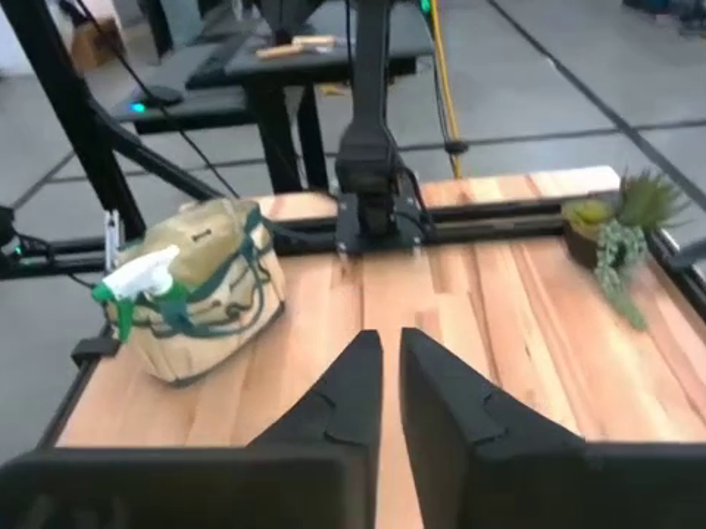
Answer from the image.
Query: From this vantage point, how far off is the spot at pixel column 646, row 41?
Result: Approx. 391.6 cm.
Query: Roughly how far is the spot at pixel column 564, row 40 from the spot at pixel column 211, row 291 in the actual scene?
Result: Approx. 462.3 cm.
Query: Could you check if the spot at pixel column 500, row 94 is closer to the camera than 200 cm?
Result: Nope.
